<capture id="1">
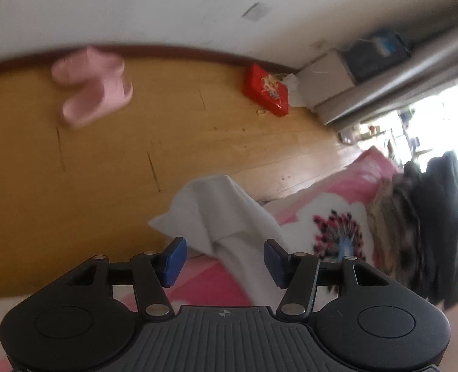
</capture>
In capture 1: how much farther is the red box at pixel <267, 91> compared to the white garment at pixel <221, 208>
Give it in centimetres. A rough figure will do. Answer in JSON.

{"answer_cm": 76}

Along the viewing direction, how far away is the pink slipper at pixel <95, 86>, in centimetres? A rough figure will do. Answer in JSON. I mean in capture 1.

{"answer_cm": 50}

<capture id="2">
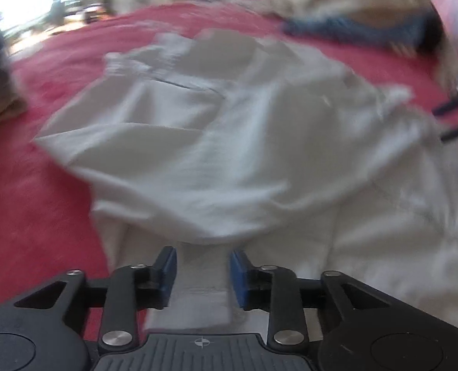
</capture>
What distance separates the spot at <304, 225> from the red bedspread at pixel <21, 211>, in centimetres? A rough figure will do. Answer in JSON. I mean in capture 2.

{"answer_cm": 25}

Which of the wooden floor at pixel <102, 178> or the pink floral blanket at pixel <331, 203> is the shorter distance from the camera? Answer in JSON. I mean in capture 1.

{"answer": "pink floral blanket"}

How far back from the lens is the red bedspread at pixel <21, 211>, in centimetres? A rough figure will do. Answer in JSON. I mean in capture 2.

{"answer_cm": 21}

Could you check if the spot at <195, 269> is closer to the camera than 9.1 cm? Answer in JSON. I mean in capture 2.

{"answer": false}

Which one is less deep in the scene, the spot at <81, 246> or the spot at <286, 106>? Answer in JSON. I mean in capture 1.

{"answer": "spot at <81, 246>"}

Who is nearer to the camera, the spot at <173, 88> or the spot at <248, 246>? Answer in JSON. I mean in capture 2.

{"answer": "spot at <248, 246>"}

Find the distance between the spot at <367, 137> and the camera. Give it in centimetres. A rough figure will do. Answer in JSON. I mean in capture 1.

{"answer_cm": 175}

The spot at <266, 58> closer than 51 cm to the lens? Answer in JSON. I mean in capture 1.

{"answer": false}

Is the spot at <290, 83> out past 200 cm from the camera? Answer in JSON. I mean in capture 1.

{"answer": false}

